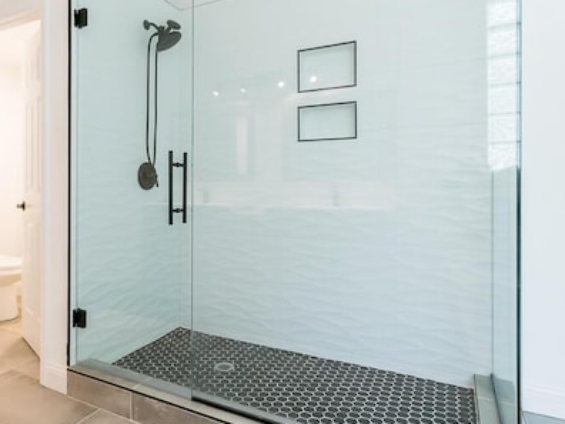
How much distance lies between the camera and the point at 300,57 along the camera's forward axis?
8.46ft

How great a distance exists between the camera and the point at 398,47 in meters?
2.39

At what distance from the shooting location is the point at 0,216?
12.3 ft

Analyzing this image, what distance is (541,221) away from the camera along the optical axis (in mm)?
2183

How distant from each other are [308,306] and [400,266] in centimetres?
58

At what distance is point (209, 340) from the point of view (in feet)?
8.83

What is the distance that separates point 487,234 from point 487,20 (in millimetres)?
1045

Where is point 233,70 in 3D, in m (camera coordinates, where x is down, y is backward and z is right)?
(-0.90, -2.67, -0.32)

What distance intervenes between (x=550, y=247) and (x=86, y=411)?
2259mm

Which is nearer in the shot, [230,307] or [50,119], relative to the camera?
[50,119]

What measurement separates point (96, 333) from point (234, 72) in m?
1.75

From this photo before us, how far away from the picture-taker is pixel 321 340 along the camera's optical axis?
104 inches

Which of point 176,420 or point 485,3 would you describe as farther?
point 485,3

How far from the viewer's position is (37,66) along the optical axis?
2486 mm

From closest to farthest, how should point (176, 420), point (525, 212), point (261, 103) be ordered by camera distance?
point (176, 420)
point (525, 212)
point (261, 103)

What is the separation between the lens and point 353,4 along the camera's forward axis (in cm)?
245

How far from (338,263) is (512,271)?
103 centimetres

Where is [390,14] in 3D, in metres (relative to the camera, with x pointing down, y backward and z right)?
(-1.06, -2.38, 0.56)

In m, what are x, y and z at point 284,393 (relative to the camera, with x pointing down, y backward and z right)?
(0.84, -2.08, 0.00)

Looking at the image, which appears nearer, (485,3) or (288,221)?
(485,3)

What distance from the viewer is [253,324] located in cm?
279

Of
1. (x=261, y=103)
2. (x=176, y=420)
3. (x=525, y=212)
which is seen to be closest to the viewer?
(x=176, y=420)

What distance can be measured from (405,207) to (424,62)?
77 centimetres
